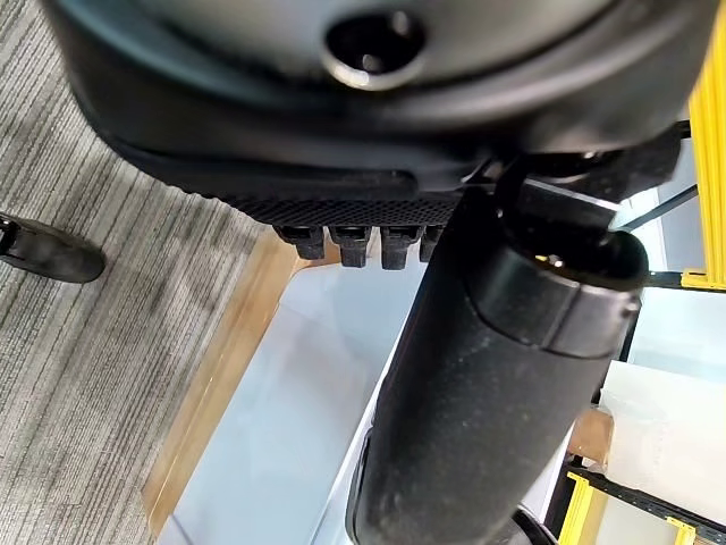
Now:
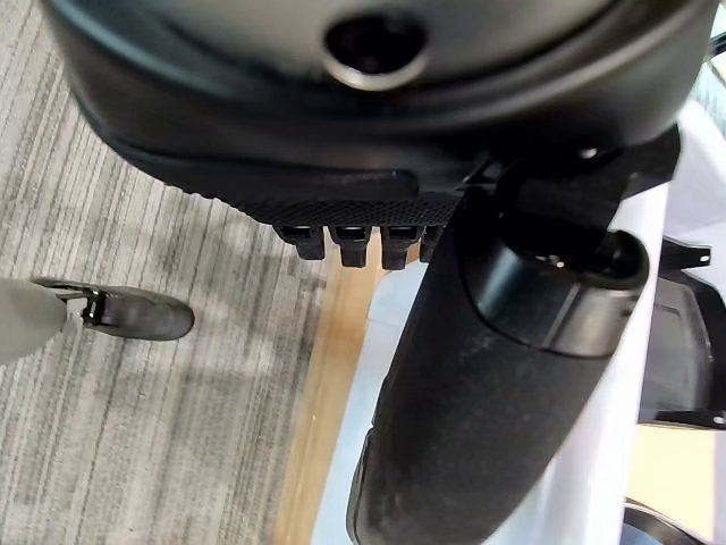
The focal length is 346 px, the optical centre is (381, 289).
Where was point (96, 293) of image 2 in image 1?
[7, 223]
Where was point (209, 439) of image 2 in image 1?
[98, 384]
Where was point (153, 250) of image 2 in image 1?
[74, 191]
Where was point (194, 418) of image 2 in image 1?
[86, 361]
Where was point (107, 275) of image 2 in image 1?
[19, 206]
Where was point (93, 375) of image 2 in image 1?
out of view
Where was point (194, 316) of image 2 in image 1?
[104, 264]
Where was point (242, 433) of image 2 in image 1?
[134, 382]
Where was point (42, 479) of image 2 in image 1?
out of view
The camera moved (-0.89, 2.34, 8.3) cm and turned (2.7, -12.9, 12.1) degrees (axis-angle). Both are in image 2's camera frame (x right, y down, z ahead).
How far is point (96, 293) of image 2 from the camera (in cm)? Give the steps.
In image 1: (7, 223)
Lens distortion: too large to triangulate
Depth by eye: about 43.2 cm
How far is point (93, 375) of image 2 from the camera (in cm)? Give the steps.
In image 1: out of view, so can't triangulate
Depth by eye: about 44.3 cm
